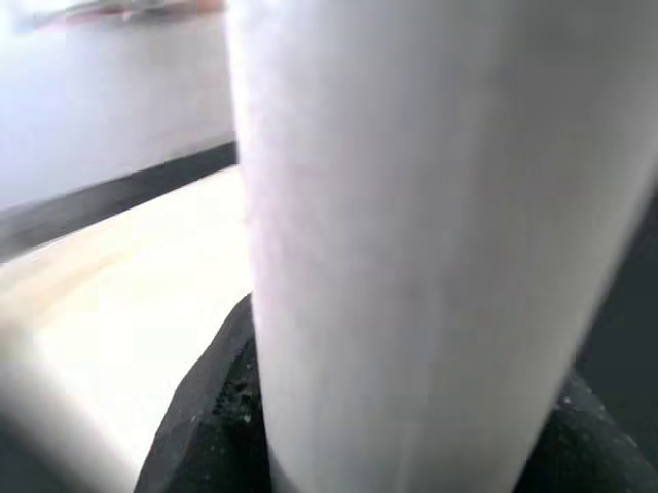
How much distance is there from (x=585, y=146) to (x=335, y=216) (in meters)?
0.03

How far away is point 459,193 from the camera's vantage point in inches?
1.77

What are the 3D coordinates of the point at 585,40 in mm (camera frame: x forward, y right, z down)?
(39, 24, -19)

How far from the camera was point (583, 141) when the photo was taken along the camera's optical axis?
1.74 inches

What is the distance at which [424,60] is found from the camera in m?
0.04

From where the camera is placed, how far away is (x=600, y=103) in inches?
1.69

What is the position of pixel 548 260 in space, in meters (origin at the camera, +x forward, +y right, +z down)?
(0.050, 0.026, 0.002)

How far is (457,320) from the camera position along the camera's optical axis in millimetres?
52

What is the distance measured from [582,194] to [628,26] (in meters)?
0.02

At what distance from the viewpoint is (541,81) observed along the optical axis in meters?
0.04

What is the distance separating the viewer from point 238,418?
0.199 ft

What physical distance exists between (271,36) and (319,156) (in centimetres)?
1.4

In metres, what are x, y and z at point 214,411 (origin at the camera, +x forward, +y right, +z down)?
(0.059, -0.017, 0.024)

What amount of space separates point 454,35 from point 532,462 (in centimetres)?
6.3

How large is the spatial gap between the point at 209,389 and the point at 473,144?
0.05m

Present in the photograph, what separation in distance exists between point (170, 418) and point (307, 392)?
0.066 feet

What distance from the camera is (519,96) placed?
0.135 ft

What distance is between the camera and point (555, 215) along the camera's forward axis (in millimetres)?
47
